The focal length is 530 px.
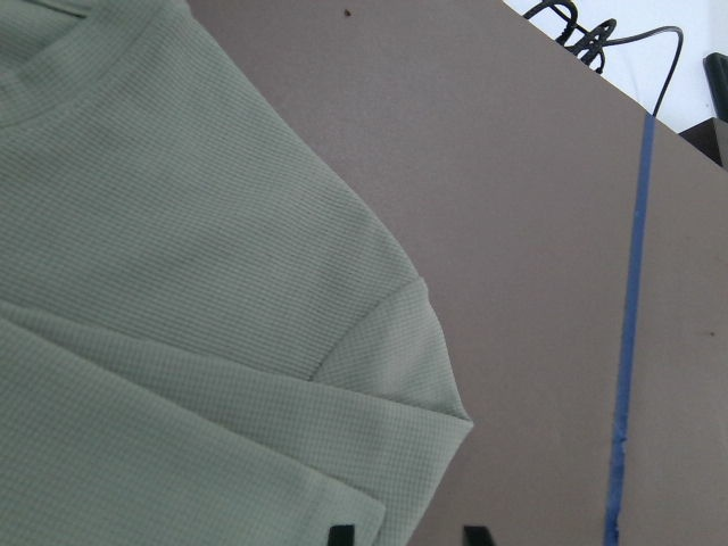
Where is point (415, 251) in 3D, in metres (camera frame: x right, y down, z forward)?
(0.024, -0.009, 0.246)

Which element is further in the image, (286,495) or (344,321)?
(344,321)

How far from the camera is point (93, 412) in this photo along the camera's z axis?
170 mm

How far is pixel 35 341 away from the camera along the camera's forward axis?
167 millimetres

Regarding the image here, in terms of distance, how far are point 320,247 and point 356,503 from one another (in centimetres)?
10.3

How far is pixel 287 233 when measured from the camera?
21.7 cm

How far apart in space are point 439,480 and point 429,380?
4.2cm

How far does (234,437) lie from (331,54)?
177mm

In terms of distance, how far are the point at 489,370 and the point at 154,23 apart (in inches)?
8.18

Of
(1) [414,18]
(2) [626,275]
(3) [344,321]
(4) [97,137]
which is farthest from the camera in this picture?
(2) [626,275]

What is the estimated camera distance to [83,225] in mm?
182

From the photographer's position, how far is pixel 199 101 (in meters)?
0.213

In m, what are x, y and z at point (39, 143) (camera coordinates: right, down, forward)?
(-0.113, -0.044, 0.181)

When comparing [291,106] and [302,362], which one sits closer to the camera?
[302,362]

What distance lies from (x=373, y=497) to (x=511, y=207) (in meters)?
0.162

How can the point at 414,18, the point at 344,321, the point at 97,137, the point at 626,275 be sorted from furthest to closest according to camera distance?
the point at 626,275 > the point at 414,18 > the point at 344,321 > the point at 97,137

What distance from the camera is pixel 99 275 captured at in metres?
0.181

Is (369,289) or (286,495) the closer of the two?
(286,495)

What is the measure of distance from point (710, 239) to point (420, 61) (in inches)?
9.60

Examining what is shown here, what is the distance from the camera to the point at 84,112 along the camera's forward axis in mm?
191

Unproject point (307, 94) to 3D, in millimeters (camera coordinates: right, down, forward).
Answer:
(-26, -80, 239)

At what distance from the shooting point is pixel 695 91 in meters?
0.612

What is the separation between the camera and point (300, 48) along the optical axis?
0.798 feet
